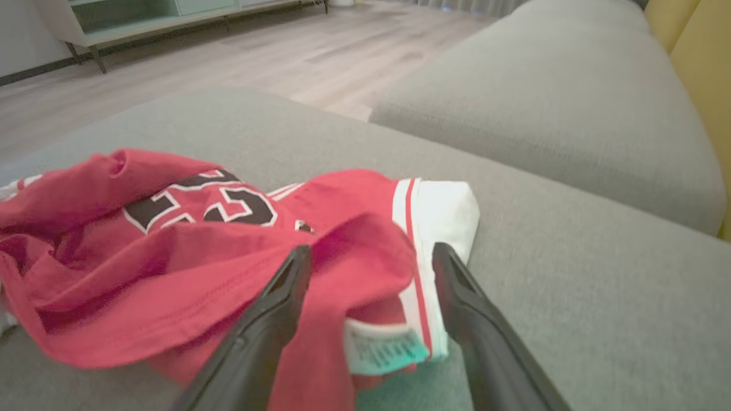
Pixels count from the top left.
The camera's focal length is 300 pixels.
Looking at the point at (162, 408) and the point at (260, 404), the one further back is the point at (162, 408).
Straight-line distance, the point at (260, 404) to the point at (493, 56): 30 inches.
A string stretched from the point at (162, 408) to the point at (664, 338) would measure 11 inches.
